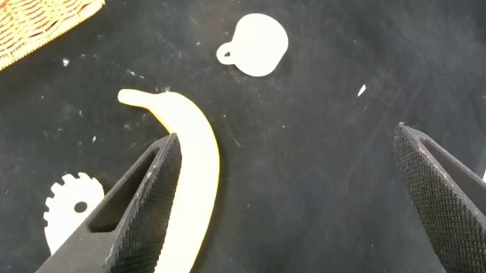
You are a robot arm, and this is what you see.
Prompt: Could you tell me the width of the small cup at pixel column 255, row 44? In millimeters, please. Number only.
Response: 55

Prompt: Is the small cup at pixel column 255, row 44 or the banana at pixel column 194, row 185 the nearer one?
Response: banana

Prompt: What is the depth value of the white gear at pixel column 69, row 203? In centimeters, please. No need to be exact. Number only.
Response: 22

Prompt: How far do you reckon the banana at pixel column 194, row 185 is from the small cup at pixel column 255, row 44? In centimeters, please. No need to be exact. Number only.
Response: 15

